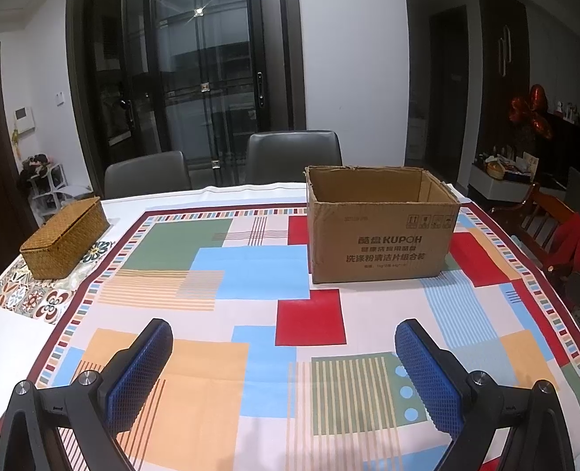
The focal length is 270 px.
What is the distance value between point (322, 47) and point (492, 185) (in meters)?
1.801

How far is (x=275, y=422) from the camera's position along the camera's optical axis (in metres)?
0.249

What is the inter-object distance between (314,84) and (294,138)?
1.670 feet

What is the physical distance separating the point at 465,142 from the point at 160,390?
3072mm

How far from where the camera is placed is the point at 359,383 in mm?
286

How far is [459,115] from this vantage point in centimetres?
235.0

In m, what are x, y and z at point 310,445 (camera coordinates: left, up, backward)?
(-0.023, -0.221, -0.223)

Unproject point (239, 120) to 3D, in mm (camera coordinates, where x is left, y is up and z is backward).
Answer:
(304, 700, -1520)

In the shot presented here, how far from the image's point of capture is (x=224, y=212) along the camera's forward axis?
684 mm

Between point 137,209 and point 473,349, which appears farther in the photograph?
point 137,209

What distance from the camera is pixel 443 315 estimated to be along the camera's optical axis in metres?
0.359

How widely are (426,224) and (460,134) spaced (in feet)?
9.342

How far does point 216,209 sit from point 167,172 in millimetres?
360

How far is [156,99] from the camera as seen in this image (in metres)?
1.404

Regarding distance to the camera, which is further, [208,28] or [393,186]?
[208,28]

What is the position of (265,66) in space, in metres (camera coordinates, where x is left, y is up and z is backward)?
(0.135, 0.955, -1.319)

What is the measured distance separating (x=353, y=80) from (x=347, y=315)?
4.338 ft

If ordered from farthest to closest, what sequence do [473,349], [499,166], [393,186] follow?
1. [499,166]
2. [393,186]
3. [473,349]

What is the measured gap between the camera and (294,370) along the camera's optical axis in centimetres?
30.8

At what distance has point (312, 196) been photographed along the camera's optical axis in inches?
14.85

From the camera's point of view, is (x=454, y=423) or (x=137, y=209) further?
(x=137, y=209)

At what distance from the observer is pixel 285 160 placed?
1.044 meters

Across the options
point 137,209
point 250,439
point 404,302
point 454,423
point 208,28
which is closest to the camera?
point 454,423
